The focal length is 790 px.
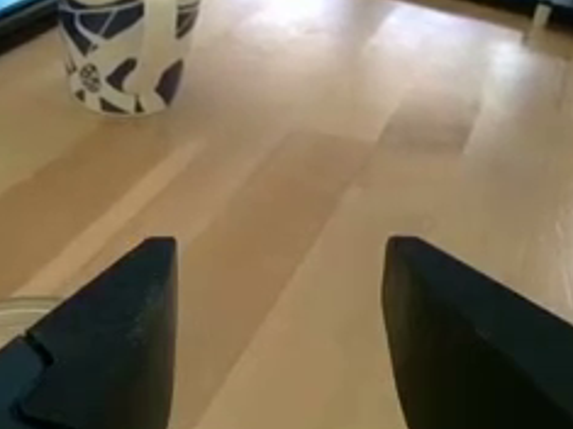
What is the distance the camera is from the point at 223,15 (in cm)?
61.2

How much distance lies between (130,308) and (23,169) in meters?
0.339

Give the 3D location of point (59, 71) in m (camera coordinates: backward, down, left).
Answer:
(-0.492, -0.092, 0.147)

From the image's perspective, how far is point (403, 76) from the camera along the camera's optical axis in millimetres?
571

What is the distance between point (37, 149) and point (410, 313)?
1.153 ft

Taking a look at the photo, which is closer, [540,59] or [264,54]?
[264,54]

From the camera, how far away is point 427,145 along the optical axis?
493 millimetres

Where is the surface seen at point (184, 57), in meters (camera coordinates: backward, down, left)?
(-0.452, -0.092, 0.060)

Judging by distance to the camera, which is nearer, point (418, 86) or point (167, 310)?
point (167, 310)

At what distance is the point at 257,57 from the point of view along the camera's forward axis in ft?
1.836

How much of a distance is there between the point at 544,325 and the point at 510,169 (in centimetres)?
41.7

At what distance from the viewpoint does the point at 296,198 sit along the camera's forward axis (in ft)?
1.374

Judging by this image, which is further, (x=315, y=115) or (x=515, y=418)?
(x=315, y=115)

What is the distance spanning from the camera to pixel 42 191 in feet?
1.255

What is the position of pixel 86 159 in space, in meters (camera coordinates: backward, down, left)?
(-0.414, -0.029, 0.107)

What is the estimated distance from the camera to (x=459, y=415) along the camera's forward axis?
0.086 m

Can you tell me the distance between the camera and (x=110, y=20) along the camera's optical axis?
0.410 meters

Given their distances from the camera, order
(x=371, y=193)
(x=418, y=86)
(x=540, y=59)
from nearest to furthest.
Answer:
(x=371, y=193), (x=418, y=86), (x=540, y=59)

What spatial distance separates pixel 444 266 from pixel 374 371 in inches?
9.32

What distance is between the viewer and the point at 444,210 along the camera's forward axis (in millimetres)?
433

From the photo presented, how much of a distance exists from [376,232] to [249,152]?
8.9 centimetres

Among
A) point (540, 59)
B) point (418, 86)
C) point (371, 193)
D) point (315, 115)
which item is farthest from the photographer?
point (540, 59)

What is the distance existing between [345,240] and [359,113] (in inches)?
5.55
